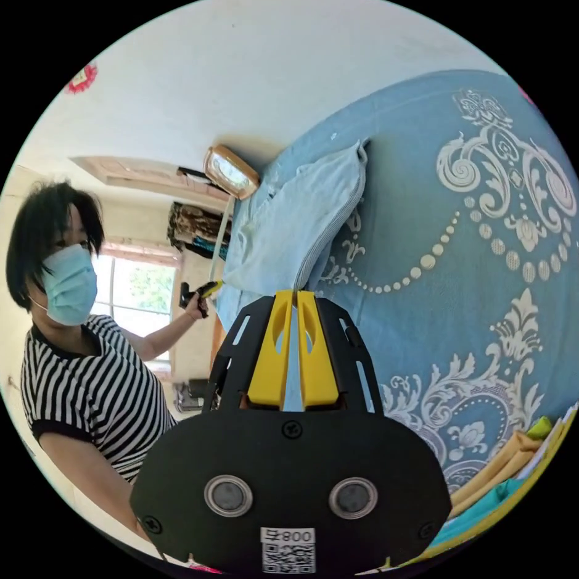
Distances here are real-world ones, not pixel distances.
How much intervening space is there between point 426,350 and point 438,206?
216 millimetres

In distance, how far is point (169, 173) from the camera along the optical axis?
1326 mm

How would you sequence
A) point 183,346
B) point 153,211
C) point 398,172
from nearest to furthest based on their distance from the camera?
1. point 398,172
2. point 153,211
3. point 183,346

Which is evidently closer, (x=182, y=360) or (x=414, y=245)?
(x=414, y=245)

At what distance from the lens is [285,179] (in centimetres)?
65.9

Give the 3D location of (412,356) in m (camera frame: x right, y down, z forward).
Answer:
(0.176, 0.095, 0.200)

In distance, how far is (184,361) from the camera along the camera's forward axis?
3.444m

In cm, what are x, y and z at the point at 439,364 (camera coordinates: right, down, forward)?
(19.8, 9.7, 16.2)

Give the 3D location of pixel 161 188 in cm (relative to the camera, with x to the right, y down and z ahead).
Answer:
(-171.0, -135.0, 171.9)

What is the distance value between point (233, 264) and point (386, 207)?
100.6 centimetres

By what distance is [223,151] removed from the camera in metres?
0.766

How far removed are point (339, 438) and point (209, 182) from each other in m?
1.790

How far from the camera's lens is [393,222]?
26.0 cm

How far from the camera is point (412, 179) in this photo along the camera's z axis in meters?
0.224

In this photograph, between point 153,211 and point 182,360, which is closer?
point 153,211

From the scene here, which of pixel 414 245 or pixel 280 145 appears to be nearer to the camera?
pixel 414 245

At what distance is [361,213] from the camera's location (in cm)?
32.6

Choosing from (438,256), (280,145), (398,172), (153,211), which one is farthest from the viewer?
(153,211)

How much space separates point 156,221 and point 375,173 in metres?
3.605

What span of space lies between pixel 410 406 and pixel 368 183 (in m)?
0.422

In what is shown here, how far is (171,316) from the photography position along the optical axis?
3161mm

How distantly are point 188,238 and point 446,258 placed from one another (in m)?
2.883

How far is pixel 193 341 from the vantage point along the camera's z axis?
345.7 cm
